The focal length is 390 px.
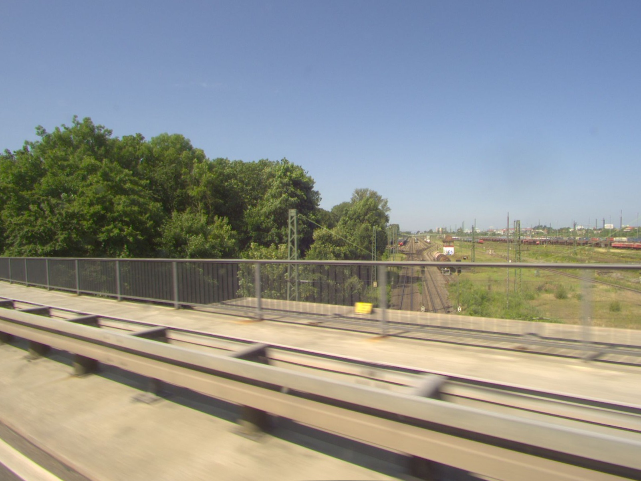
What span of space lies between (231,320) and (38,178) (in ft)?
117

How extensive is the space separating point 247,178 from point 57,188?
40062mm

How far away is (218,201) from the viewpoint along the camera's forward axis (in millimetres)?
59438

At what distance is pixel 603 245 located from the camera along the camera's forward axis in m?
16.9

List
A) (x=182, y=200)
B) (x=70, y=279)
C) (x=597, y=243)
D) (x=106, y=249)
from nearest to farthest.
(x=70, y=279) < (x=597, y=243) < (x=106, y=249) < (x=182, y=200)

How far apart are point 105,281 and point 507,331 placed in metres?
34.3

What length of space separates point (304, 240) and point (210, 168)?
18800 mm

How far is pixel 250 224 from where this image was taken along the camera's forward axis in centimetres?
5935

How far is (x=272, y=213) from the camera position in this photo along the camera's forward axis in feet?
213

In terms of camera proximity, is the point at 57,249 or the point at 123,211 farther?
the point at 123,211

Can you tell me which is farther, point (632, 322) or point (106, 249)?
point (632, 322)

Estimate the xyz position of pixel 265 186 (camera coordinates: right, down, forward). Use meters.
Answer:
(-9.50, -8.99, 69.24)

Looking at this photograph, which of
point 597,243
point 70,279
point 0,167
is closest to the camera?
point 70,279

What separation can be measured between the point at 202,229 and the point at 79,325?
1568 inches

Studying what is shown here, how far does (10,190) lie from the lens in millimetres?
31150

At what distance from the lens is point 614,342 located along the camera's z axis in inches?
1299

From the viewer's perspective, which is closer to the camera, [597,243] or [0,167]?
[597,243]

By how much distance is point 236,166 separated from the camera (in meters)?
66.2

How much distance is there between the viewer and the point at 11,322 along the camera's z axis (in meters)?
5.08

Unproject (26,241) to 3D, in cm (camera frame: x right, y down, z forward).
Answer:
(-2048, 7, 2873)

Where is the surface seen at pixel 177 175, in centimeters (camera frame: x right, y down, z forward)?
(-2205, -961, 6246)

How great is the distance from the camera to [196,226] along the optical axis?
41.2m

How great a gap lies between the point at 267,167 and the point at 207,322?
6048 centimetres
